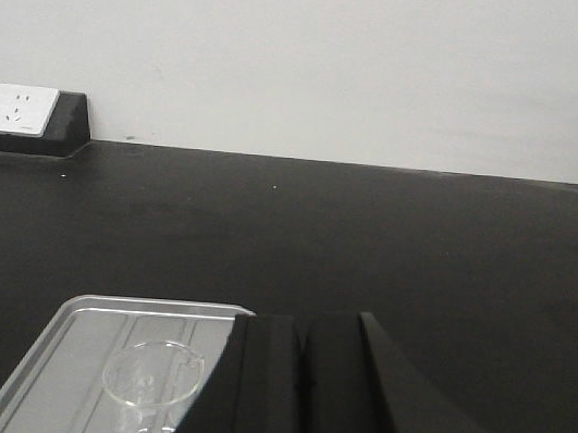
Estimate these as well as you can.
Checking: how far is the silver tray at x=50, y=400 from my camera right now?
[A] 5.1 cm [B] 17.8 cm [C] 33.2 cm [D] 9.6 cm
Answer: [C] 33.2 cm
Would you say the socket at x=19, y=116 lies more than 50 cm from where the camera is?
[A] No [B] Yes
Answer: [B] Yes
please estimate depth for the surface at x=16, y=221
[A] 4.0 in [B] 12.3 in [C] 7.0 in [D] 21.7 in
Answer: [D] 21.7 in
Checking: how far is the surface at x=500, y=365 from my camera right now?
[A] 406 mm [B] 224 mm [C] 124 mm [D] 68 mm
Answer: [A] 406 mm
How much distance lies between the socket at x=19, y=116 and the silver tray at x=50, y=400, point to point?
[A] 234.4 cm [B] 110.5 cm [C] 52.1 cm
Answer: [C] 52.1 cm
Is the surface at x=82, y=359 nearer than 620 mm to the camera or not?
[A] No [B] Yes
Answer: [B] Yes
